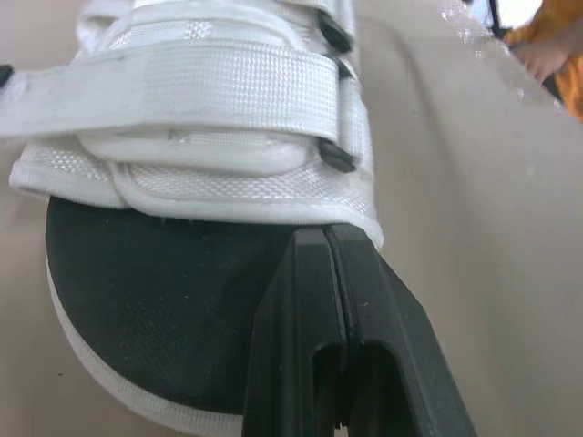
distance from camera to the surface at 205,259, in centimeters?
8.9 centimeters
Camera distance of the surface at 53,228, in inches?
4.0 inches
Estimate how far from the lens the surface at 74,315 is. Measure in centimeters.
8.7 centimeters
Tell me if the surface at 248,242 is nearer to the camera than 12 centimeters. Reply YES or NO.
YES
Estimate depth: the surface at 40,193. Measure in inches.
3.8 inches
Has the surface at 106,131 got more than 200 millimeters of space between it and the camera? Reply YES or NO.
NO
